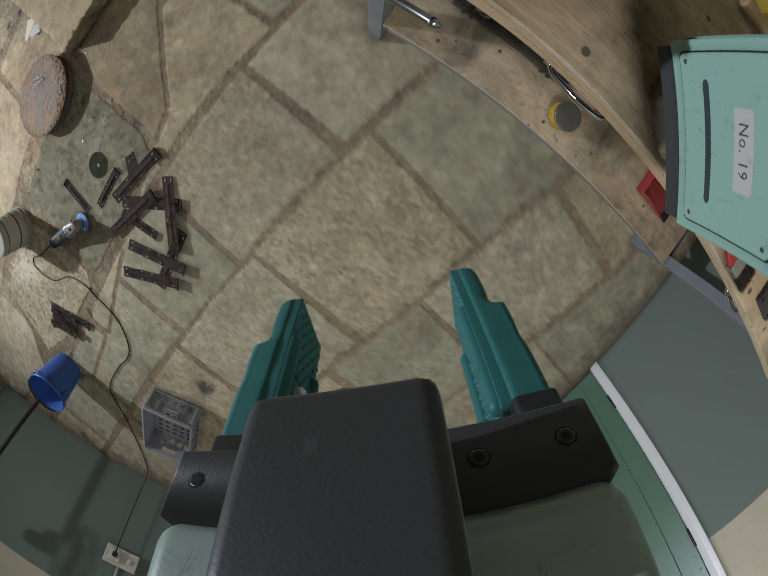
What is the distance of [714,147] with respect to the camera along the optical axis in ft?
0.729

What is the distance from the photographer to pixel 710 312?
3.837ft

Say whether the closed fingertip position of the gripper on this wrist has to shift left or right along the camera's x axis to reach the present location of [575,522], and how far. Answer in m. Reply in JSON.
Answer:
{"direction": "right", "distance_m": 0.032}

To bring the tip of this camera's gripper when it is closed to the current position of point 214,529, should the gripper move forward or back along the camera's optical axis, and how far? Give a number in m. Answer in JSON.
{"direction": "back", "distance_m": 0.101}

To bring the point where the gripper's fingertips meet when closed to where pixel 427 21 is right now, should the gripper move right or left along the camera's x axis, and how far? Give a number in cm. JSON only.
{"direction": "right", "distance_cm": 3.9}

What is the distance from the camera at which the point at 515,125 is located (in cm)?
116.1

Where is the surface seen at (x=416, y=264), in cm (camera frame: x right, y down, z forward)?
(12.5, -9.0, 140.1)

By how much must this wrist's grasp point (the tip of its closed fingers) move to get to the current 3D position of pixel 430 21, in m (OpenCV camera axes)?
(0.041, -0.240, 0.097)

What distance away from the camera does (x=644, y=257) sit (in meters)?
1.412

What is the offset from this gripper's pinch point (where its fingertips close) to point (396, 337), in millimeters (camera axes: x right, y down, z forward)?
(55, 202, 1396)

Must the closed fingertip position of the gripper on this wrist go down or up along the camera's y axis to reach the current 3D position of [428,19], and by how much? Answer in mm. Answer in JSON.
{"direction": "up", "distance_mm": 242}

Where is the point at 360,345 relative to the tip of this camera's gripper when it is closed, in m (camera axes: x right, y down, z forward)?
(-0.101, 0.239, 1.413)

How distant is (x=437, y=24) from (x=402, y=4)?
35 mm

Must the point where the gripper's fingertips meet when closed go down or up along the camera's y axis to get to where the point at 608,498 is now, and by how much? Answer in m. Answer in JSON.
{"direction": "down", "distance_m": 0.026}

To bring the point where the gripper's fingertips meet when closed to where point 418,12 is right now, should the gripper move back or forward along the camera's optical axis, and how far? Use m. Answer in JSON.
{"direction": "forward", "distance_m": 0.094}

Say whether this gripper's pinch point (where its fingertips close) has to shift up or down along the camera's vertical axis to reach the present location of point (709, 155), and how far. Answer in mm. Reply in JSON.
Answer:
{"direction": "up", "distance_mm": 135}

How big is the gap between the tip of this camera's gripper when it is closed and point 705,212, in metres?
0.348

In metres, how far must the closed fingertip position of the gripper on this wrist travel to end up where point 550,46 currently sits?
0.354
